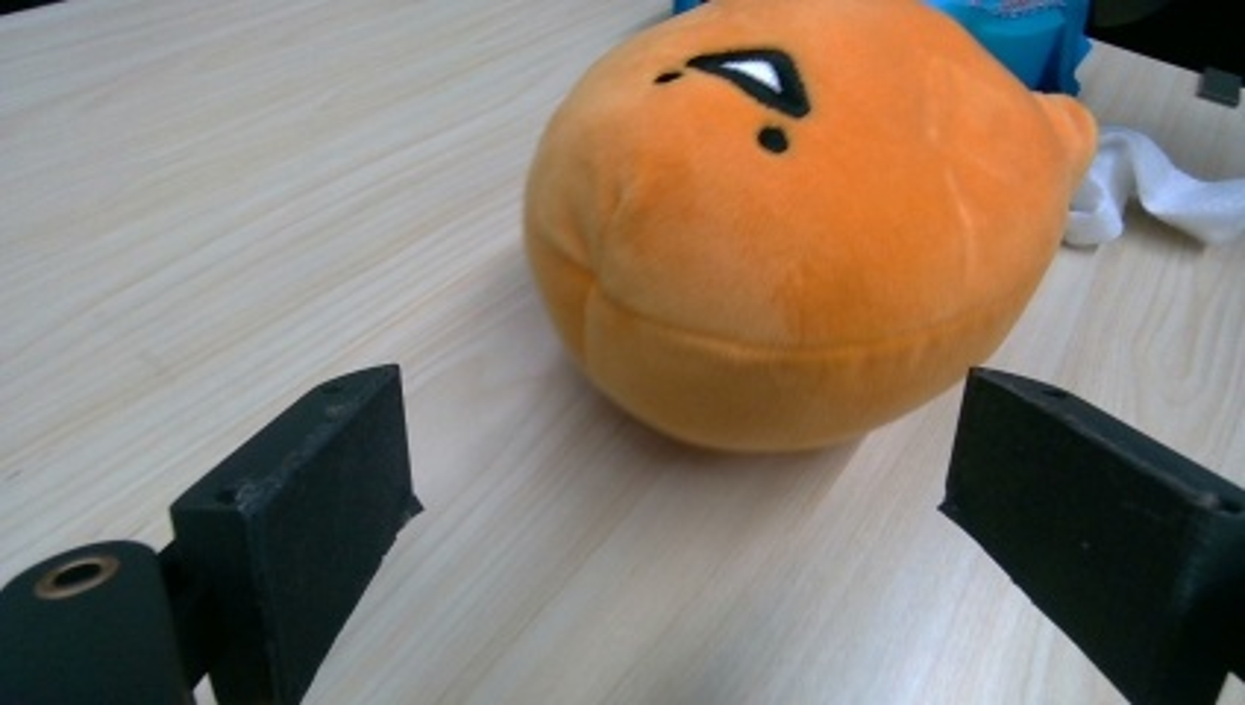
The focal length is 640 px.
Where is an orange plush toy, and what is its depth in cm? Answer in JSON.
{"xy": [806, 174], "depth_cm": 12.5}
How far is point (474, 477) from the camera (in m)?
0.178
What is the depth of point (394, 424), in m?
0.090
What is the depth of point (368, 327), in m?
0.210
